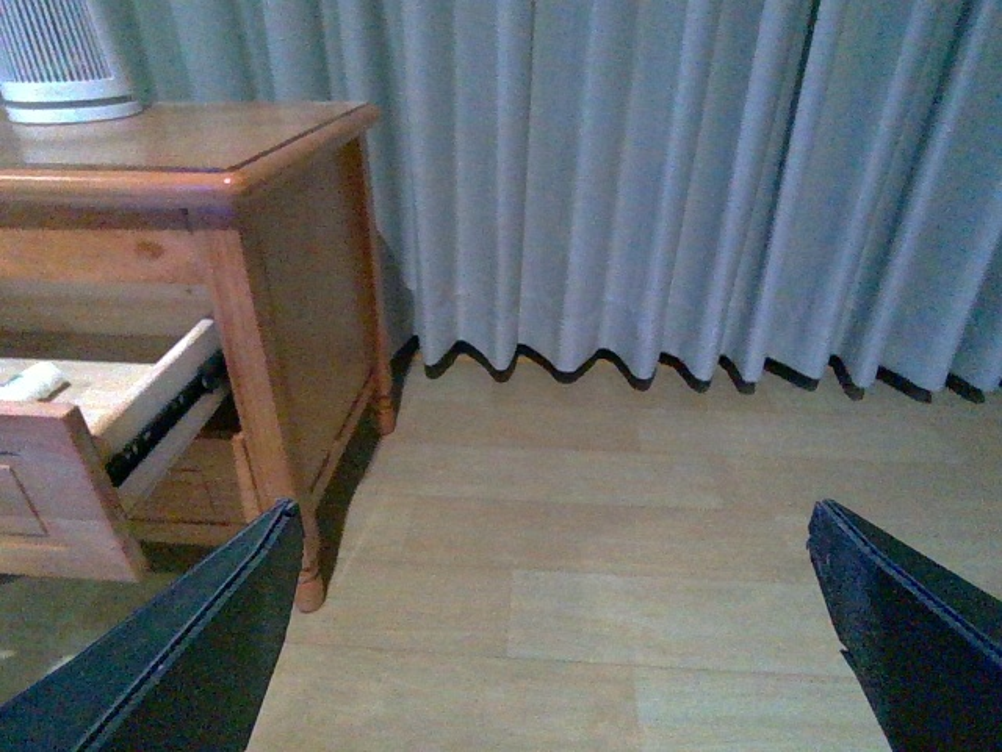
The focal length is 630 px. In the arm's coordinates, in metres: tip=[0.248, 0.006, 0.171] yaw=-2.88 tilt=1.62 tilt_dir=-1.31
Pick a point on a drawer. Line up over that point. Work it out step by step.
Drawer: pixel (85, 453)
Where the gripper would land: below the picture
Offset right in the picture ≈ -0.261 m
Offset up in the picture ≈ 0.228 m
Picture right, in the arm's axes = (cos(yaw), sin(yaw)) = (cos(-2.88), sin(-2.88)) = (-0.966, -0.259)
Picture up, in the arm's axes = (-sin(yaw), cos(yaw)) = (0.259, -0.966)
Move = offset right × picture right + offset up × picture up = -0.261 × (-0.966, -0.259) + 0.228 × (0.259, -0.966) = (0.311, -0.153) m
Target = tip + move = (0.248, 0.006) + (0.311, -0.153) = (0.559, -0.147) m
Length of the move = √(0.311² + (-0.153)²) = 0.347 m
Lined up before the move (within 0.02 m)? 0.347 ≥ 0.02, so no
